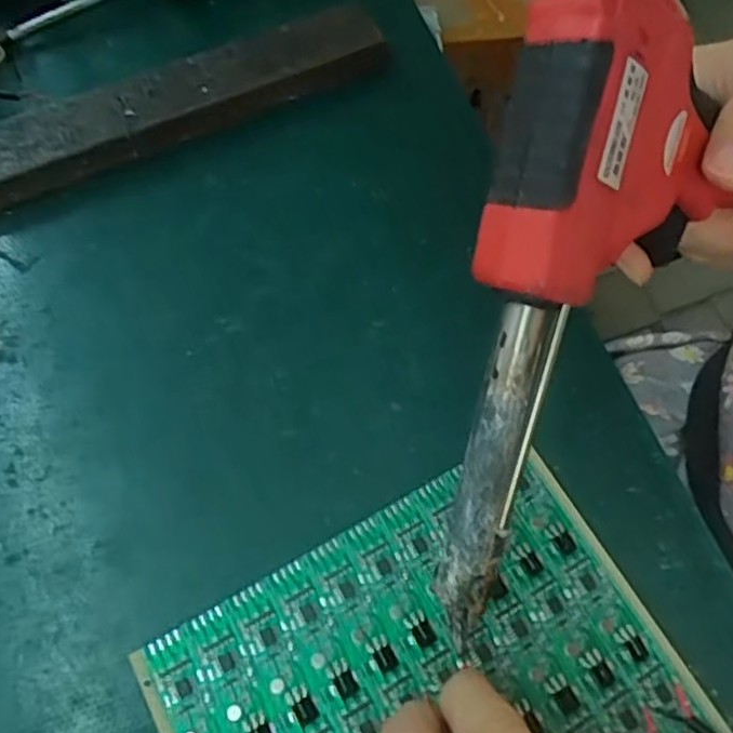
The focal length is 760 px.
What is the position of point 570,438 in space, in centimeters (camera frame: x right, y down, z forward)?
(7.2, 2.5, 26.3)

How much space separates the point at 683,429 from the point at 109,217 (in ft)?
0.92

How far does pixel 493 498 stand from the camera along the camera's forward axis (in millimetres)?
205

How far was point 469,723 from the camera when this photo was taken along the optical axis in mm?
187

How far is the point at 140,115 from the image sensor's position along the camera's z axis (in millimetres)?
314

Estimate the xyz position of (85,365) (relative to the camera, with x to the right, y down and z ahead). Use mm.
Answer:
(-100, -1, 283)

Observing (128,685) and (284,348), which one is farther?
(284,348)

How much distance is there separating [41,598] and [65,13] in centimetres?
26.3

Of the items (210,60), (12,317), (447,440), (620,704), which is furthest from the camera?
(210,60)

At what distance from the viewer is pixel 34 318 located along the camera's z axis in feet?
0.96

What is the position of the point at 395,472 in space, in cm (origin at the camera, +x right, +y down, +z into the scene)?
(1.0, 3.6, 26.1)

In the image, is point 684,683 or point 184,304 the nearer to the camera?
point 684,683

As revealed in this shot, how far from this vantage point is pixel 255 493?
0.26 meters

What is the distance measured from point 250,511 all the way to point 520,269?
0.13m

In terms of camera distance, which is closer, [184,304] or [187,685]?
[187,685]

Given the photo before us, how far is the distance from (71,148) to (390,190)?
127mm

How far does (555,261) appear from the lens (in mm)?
188

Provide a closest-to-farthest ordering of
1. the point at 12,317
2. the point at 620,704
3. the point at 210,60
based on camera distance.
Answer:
the point at 620,704 → the point at 12,317 → the point at 210,60

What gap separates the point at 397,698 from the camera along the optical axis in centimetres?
23.0

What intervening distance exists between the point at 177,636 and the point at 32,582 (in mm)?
50

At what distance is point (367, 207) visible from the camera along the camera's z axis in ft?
1.02

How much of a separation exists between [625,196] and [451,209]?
0.11m

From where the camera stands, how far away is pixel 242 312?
292mm
